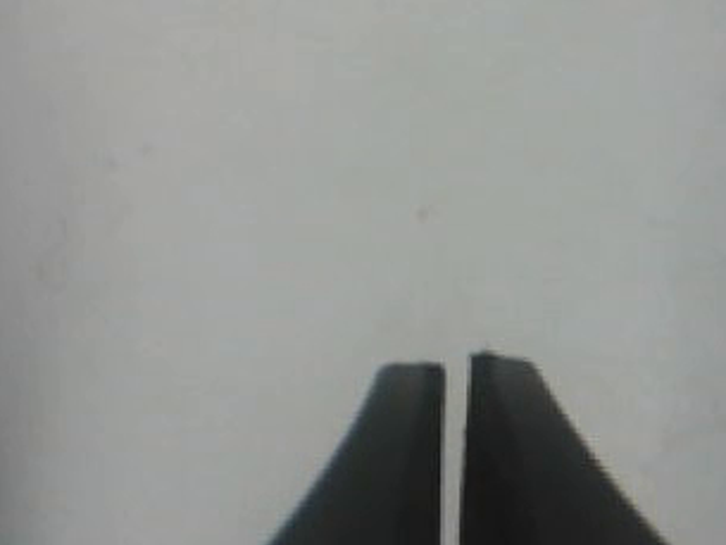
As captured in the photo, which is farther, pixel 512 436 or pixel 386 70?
pixel 386 70

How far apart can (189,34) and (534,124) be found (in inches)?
3.36

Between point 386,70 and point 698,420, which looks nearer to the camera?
point 698,420

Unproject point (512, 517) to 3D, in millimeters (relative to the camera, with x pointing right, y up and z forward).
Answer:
(11, -18, 88)

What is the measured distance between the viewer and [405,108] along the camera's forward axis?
9.49 inches

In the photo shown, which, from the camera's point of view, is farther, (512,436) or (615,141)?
(615,141)

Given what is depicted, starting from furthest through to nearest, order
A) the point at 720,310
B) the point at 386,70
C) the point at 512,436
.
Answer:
the point at 386,70
the point at 720,310
the point at 512,436

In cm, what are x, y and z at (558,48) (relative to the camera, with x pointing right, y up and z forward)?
(3.8, 4.3, 22.6)

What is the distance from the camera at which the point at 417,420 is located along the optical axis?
4.05 inches

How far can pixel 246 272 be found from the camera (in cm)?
25.8

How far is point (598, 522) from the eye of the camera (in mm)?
87

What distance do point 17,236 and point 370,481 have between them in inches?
8.35

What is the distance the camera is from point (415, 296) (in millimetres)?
240

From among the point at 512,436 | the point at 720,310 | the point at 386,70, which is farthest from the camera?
the point at 386,70

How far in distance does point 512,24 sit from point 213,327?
3.62 inches

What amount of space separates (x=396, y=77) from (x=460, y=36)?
0.02 m

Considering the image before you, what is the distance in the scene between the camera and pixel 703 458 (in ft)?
0.70

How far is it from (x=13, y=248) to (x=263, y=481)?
0.09 meters

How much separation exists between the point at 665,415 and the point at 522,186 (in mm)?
50

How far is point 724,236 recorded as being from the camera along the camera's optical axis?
211mm

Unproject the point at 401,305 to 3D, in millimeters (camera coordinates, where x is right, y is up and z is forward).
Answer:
(8, -7, 241)

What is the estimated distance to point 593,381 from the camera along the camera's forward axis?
0.730ft

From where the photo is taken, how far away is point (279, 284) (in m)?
0.25
